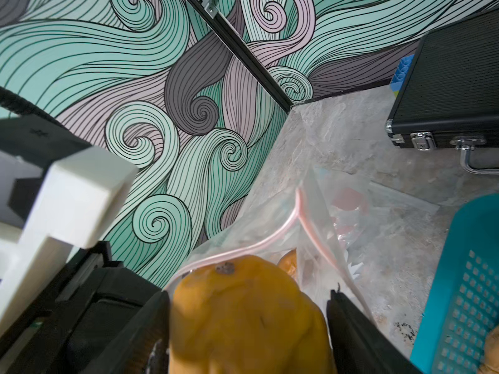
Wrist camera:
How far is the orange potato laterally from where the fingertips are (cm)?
0.2 centimeters to the left
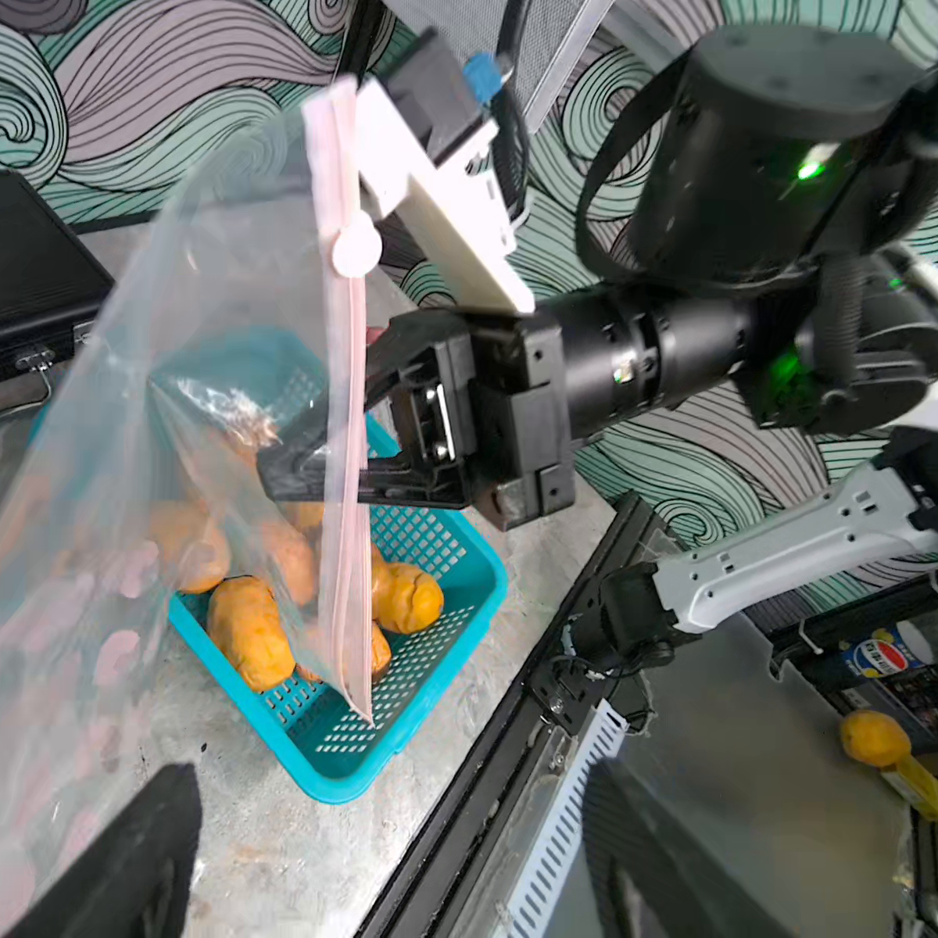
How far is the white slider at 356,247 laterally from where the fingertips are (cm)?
1.0 centimeters to the left
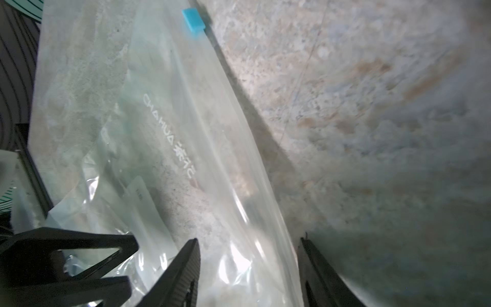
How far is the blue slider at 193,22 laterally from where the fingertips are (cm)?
3.4 centimeters to the left
